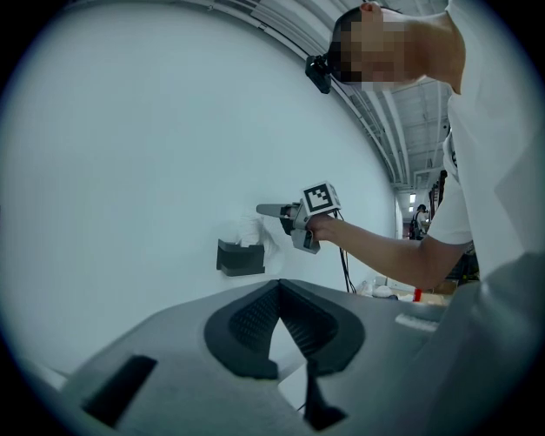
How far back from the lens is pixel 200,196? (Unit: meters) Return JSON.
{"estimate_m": 0.346}
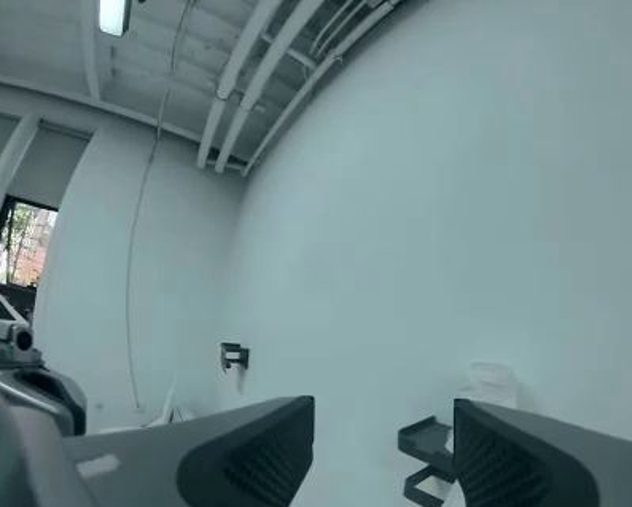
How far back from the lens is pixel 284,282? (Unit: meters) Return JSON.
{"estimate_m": 0.903}
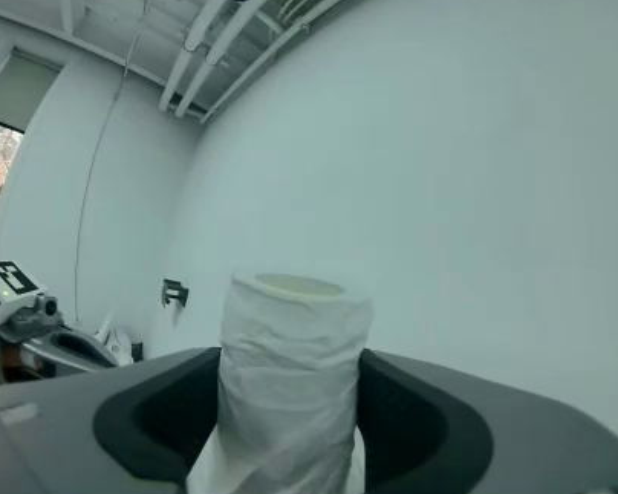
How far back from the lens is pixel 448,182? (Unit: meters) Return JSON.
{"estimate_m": 0.353}
